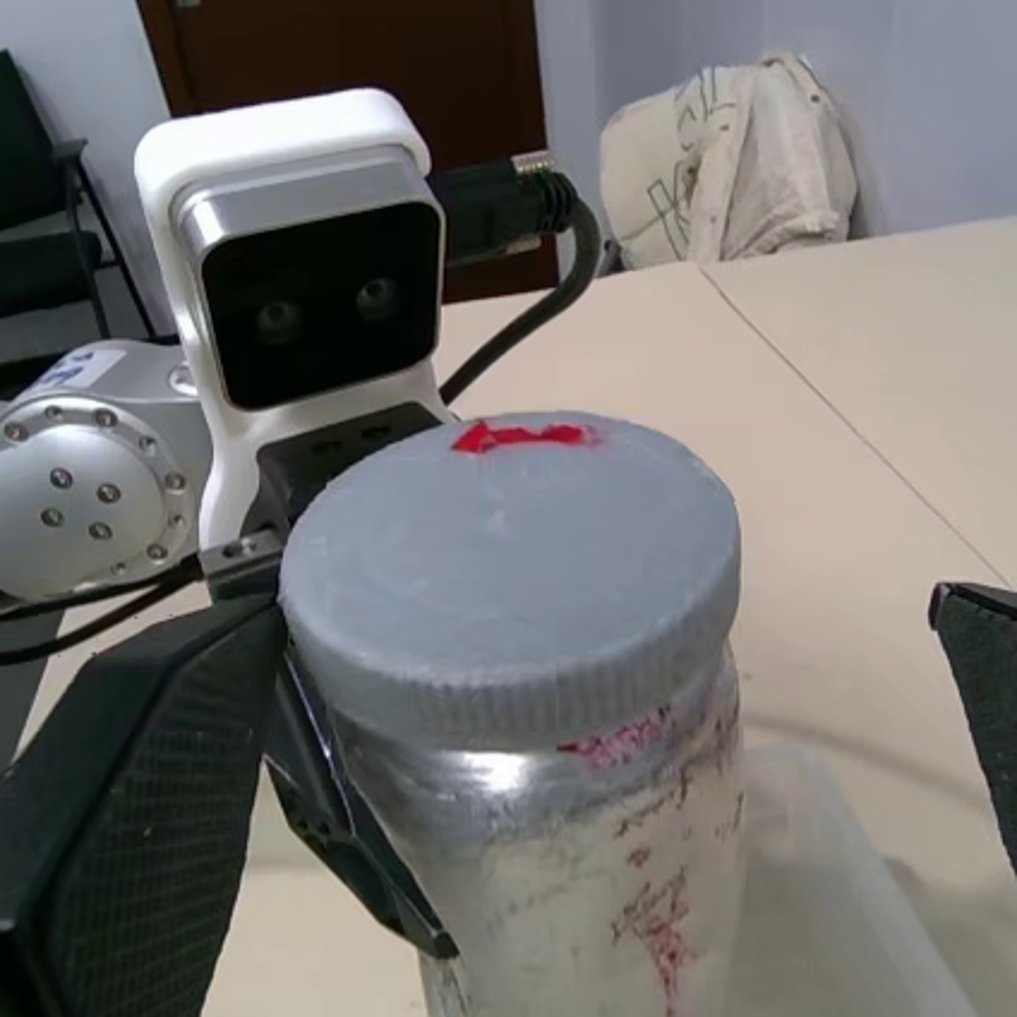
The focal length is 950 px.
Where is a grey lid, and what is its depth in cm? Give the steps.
Location: (490, 588)
Edge pixels: (281, 580), (737, 580)
Apparent span = 737 - 281 = 456 px
Actual span: about 4.6 cm
Distance = focal length * actual span / apparent span = 950 * 4.6 / 456 = 9.6 cm
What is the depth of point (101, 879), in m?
0.060
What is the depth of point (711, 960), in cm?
12.5
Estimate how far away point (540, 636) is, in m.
0.086
